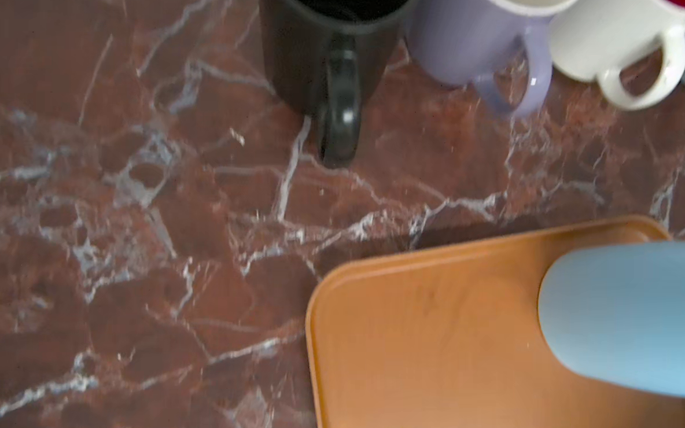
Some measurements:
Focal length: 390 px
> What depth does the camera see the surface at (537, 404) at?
Approx. 25 centimetres.
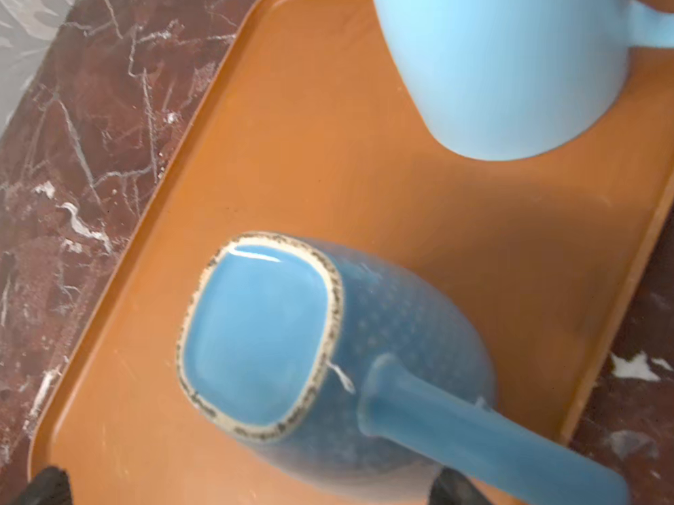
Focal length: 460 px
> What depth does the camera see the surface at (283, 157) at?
Approx. 28 centimetres.
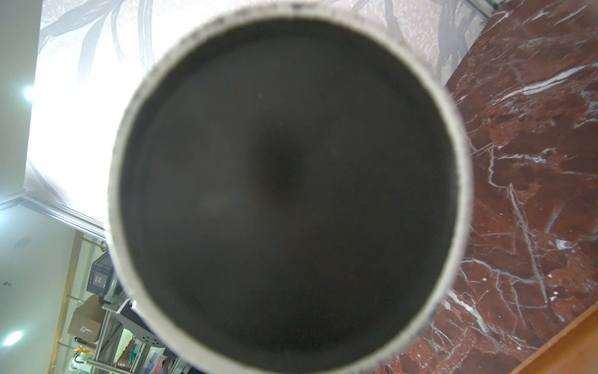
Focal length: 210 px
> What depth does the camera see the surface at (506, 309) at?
Approx. 23 centimetres.
